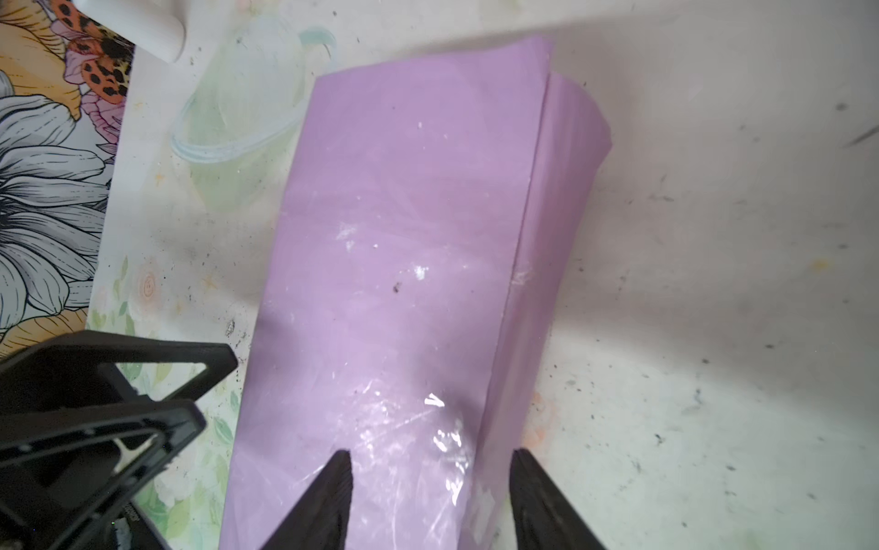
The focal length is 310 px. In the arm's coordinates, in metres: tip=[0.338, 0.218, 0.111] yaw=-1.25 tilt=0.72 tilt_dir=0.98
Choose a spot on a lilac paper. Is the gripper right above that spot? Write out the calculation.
Lilac paper: at (404, 205)
Going straight down, the gripper lands at: (457, 441)
Error right in the picture: about -0.023 m
Error up in the picture: about 0.088 m
Picture right, in the arm's axes = (cos(yaw), sin(yaw)) = (cos(-1.25), sin(-1.25)) = (0.315, -0.949)
Picture up, in the arm's axes = (-sin(yaw), cos(yaw)) = (0.949, 0.315)
Move = error right * picture right + error up * picture up = -0.023 * (0.315, -0.949) + 0.088 * (0.949, 0.315) = (0.076, 0.050) m
Goal = tip + move = (0.338, 0.218) + (0.076, 0.050) = (0.414, 0.268) m
Length of the move = sqrt(0.076^2 + 0.050^2) = 0.091 m
Lined up (within 0.02 m)? 0.091 >= 0.02, so no
